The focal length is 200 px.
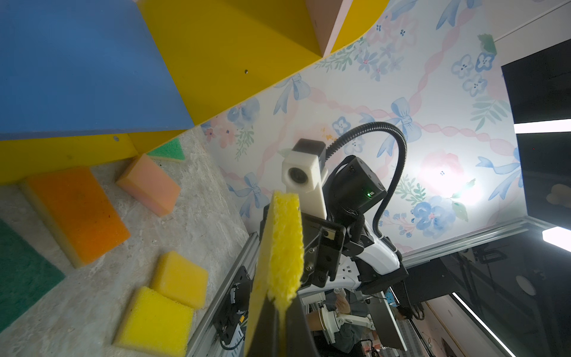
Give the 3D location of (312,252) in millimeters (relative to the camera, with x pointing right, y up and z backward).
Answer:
(34, -68, -211)

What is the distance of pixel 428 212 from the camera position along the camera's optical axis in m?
0.725

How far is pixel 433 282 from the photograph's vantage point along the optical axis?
0.824 m

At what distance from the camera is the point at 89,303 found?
10.14 inches

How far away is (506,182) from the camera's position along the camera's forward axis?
0.664 m

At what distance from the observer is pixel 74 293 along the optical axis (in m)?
0.247

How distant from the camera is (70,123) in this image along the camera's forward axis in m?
0.173

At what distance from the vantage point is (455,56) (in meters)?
0.616

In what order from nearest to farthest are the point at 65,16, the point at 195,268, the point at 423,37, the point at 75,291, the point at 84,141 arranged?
the point at 65,16 → the point at 75,291 → the point at 84,141 → the point at 195,268 → the point at 423,37

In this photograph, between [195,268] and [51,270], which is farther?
[195,268]

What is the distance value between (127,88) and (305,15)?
0.274 m

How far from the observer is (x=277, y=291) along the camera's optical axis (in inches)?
3.11

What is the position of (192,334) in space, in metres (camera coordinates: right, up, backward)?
(-0.172, -0.277, -0.390)

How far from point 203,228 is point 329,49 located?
1.520 feet

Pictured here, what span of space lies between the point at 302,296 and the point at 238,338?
1.724ft

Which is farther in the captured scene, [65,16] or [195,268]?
[195,268]

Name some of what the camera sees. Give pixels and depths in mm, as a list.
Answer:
- orange sponge (77,213): 264 mm

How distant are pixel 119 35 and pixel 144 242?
300 mm
